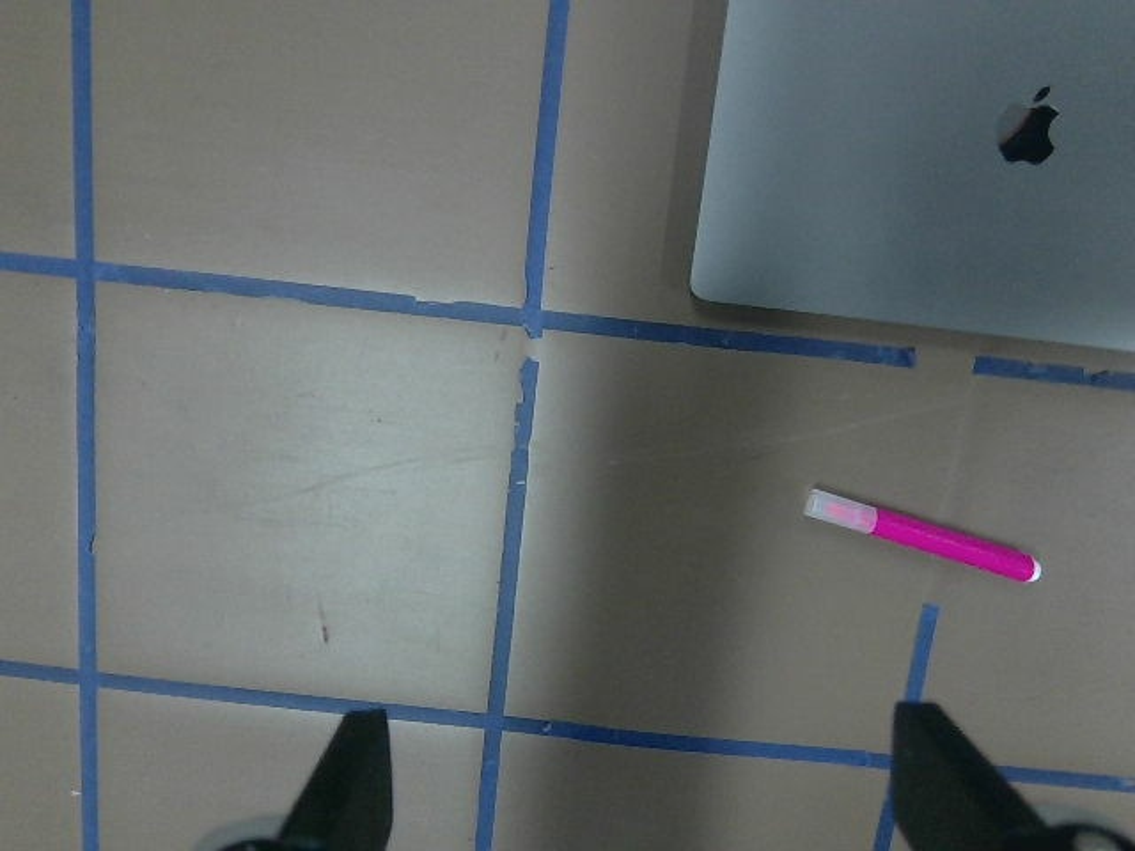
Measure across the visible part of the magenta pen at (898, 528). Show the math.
True span: about 13.8 cm
Edge pixels: (807, 500), (1039, 572)
Apparent span = sqrt((1039 - 807)^2 + (572 - 500)^2) = 243 px
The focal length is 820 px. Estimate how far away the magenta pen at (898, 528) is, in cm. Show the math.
Depth = focal length * true span / apparent span = 820 * 13.8 / 243 = 46.6 cm
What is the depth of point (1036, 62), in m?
0.403
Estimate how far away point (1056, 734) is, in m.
0.487
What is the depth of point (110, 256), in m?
0.441
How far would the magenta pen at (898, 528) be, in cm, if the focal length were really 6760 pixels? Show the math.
Depth = focal length * true span / apparent span = 6760 * 13.8 / 243 = 383.9 cm
